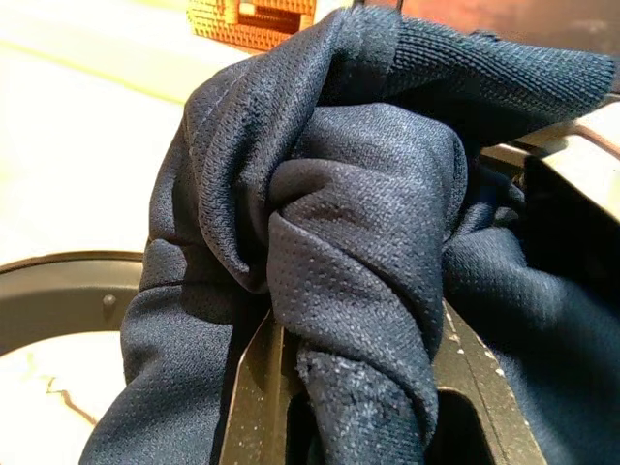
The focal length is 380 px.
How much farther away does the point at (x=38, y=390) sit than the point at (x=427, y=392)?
23.0 cm

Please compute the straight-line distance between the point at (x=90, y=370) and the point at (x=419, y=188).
31.7 cm

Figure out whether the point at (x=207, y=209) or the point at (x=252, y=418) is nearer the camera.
the point at (x=252, y=418)

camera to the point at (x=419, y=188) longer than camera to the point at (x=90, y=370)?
no

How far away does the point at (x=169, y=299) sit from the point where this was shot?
10.3 cm

